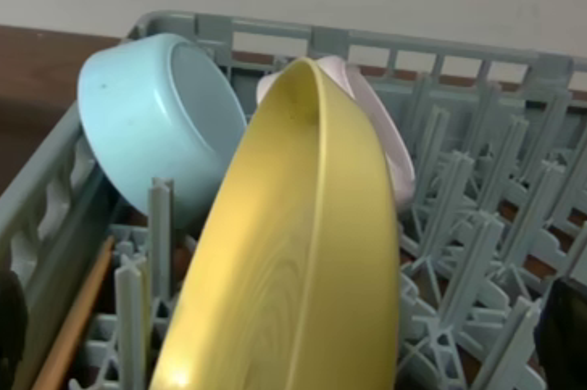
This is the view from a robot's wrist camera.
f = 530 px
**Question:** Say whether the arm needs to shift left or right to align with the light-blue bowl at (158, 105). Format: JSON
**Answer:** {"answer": "left"}

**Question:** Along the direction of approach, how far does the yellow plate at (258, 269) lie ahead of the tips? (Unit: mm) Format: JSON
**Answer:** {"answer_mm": 89}

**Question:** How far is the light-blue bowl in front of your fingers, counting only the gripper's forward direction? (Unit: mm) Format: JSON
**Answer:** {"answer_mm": 178}

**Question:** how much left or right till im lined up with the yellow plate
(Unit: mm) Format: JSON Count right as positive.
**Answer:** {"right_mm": -8}

